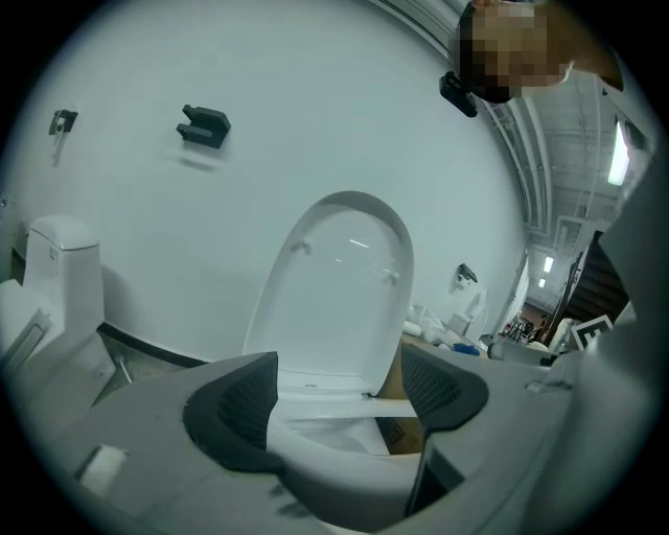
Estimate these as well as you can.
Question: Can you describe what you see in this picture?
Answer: A fisheye view shows a white toilet with its lid raised between two dark gripper jaws, with a white wall behind it, another white toilet to the left and a person with a blurred face at the upper right.

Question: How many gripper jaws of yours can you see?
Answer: I can see two gripper jaws.

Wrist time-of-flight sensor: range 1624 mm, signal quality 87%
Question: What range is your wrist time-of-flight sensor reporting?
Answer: It is reporting a range of 1624 mm.

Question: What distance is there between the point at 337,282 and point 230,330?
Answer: Around 0.554 metres.

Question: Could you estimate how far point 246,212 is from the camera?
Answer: Around 0.492 metres.

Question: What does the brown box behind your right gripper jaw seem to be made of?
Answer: It seems to be made of cardboard.

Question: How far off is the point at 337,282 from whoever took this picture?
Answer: Around 0.376 metres.

